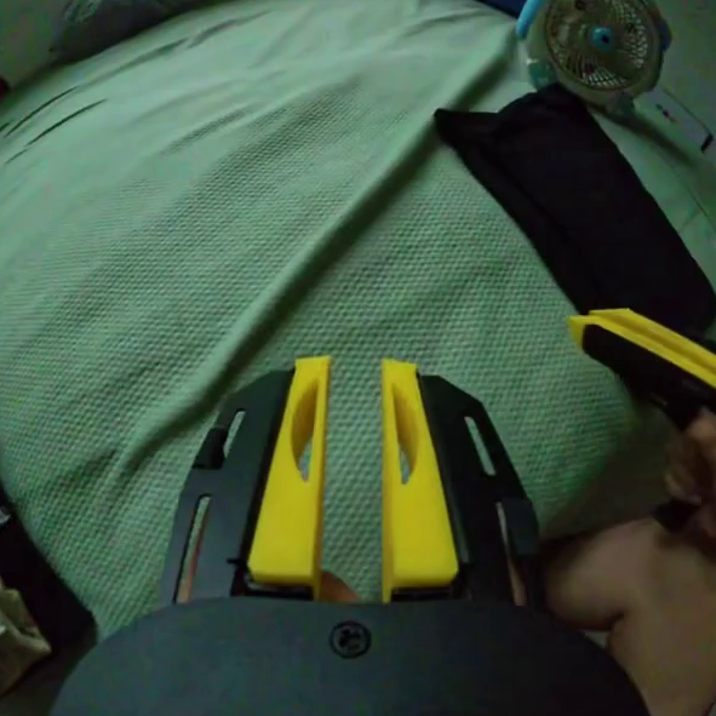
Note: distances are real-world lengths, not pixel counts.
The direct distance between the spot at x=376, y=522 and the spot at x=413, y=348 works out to seventeen centimetres.
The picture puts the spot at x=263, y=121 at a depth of forty-four centimetres.
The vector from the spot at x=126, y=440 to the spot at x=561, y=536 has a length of forty-seven centimetres.
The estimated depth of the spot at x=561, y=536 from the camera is thirty centimetres.
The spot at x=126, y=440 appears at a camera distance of twenty-nine centimetres.
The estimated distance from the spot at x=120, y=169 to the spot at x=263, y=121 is twenty-four centimetres.
